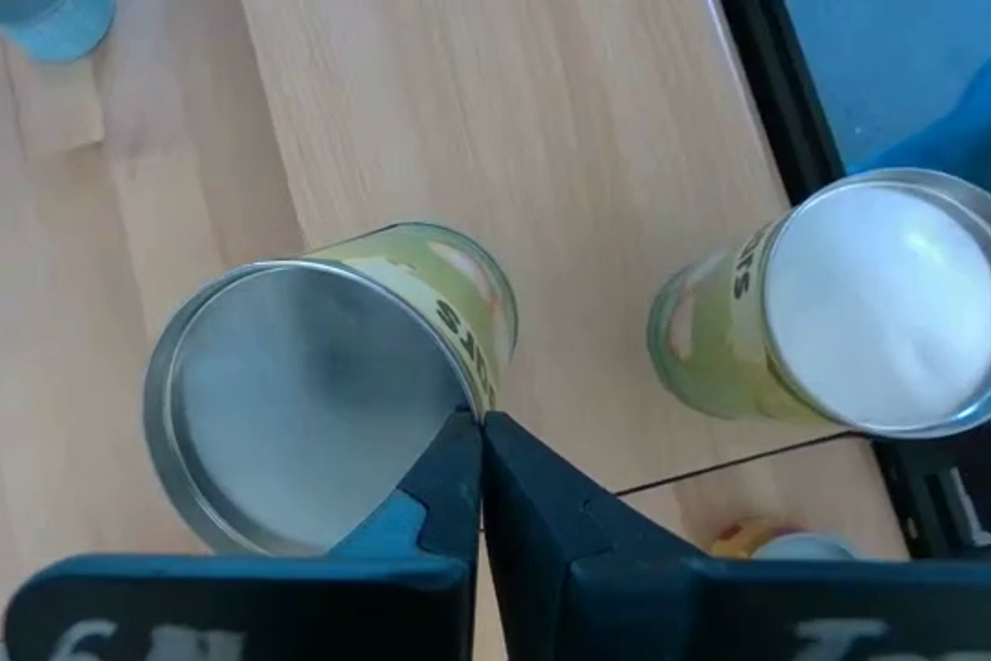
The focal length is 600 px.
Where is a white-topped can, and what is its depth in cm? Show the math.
Pixel: (828, 324)
Edge pixels: (824, 190), (824, 419)
Apparent size = 419 - 190 = 229 px
Actual size ≈ 5.9 cm
Distance = focal length × actual size / apparent size = 600 × 5.9 / 229 = 15.5 cm
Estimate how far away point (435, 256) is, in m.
0.15
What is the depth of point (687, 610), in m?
0.04
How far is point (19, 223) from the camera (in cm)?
31.6
